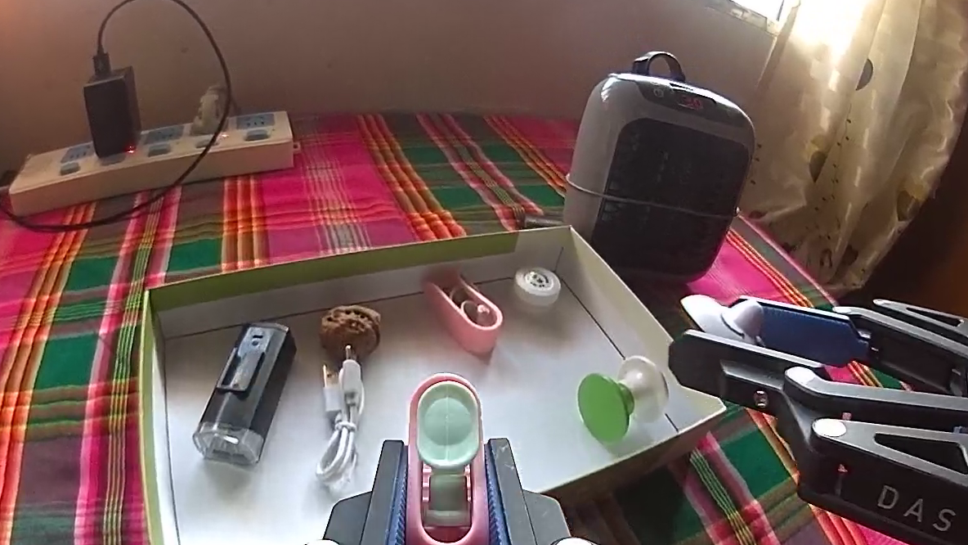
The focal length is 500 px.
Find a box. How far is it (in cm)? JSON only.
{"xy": [219, 521], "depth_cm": 17.3}
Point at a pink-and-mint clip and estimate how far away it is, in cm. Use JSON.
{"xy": [445, 448], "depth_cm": 10.8}
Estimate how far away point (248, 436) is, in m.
0.185
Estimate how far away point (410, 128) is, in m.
0.475
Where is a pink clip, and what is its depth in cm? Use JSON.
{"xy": [468, 314], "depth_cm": 26.5}
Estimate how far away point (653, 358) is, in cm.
24.8
